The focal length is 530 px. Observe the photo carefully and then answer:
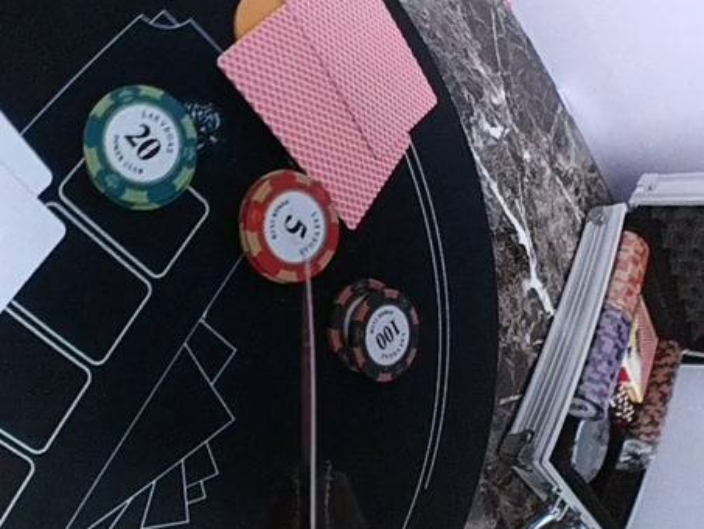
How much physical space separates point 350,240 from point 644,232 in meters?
0.274

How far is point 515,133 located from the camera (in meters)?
0.322

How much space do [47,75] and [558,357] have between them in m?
0.311

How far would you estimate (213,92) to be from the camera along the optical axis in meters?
0.184

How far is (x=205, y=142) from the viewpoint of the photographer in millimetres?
182

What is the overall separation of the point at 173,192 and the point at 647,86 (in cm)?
36.3

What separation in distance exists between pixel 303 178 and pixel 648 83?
31.2cm

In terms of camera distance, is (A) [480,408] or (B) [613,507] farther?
(B) [613,507]

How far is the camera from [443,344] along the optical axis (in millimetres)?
262

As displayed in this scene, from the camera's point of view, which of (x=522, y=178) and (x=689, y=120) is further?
(x=689, y=120)

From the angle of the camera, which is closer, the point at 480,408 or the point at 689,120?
the point at 480,408

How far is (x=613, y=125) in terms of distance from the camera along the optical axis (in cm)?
40.1

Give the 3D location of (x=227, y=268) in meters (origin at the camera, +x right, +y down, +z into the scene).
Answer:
(-0.044, 0.002, 0.187)

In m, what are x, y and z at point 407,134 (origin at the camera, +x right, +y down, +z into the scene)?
(0.027, -0.062, 0.249)

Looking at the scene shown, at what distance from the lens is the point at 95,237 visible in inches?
6.12

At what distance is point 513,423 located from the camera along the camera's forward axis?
12.03 inches

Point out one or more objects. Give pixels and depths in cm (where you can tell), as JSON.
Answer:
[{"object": "single red-backed card", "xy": [306, 394]}, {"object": "green twenty chip", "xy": [142, 147], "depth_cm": 16.0}, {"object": "dark hundred chip", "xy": [373, 327], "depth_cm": 22.3}, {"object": "open silver-edged case", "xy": [586, 363], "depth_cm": 31.1}, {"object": "orange disc", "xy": [258, 5], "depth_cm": 19.4}]

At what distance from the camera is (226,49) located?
18.8 cm
